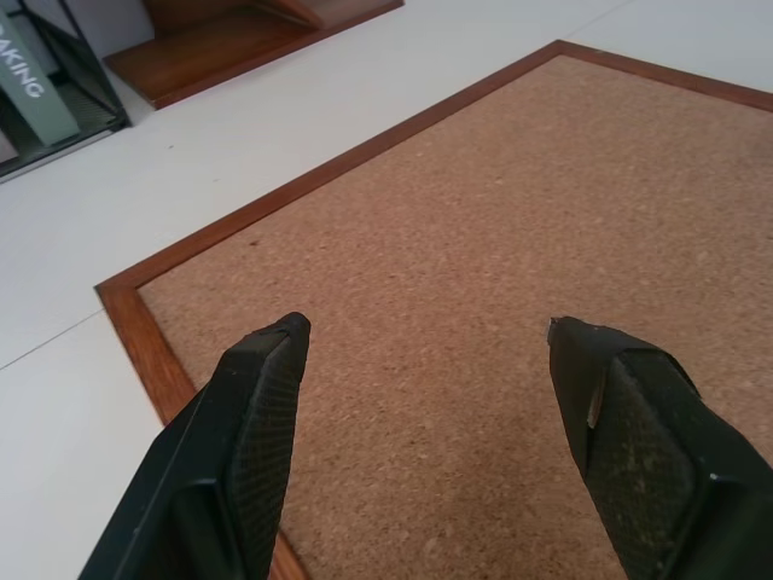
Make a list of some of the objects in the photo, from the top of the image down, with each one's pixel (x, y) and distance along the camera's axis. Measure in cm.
1. green book: [23, 80]; 36.5 cm
2. cork board: [429, 276]; 23.3 cm

